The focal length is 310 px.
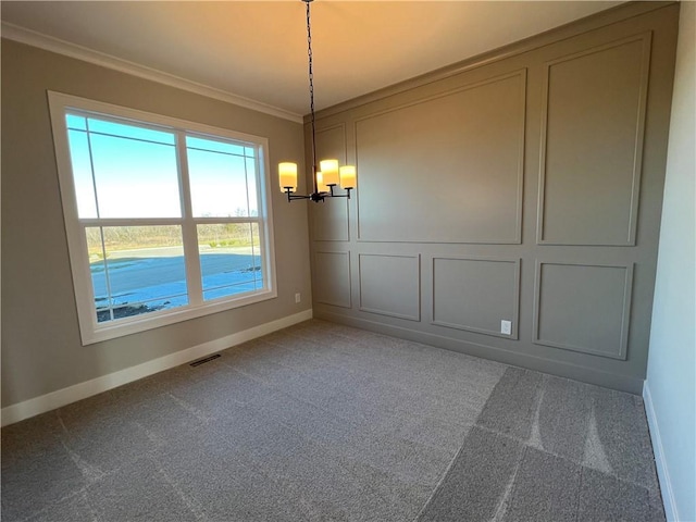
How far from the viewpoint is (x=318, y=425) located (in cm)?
209

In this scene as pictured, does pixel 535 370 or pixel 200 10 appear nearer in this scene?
pixel 200 10

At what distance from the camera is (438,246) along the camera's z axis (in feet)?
10.3

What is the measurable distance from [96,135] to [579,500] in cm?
400

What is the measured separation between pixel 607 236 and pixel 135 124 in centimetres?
398

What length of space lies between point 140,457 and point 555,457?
2415 mm

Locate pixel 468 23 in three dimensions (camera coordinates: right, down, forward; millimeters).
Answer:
(868, -1716, 2213)

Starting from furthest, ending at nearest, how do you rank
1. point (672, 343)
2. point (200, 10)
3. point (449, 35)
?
point (449, 35), point (200, 10), point (672, 343)

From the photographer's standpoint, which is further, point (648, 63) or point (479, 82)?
point (479, 82)

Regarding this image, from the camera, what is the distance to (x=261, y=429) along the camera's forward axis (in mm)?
2068

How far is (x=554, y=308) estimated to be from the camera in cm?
255

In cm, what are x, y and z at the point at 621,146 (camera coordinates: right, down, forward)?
(193, -81, 217)

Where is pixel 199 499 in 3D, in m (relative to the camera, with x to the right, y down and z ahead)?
(-0.75, 1.20, 1.54)

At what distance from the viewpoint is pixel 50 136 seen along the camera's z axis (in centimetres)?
226

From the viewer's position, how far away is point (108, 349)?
261 centimetres

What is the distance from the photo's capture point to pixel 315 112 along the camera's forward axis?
3951 millimetres

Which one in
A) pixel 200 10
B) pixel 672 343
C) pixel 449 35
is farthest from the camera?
pixel 449 35

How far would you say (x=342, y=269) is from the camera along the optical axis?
402 cm

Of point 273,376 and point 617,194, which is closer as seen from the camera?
point 617,194

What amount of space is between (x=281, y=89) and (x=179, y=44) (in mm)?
1056

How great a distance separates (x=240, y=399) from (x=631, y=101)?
11.7 ft

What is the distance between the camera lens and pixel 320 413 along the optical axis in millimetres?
2213

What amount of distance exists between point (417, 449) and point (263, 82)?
3368 millimetres
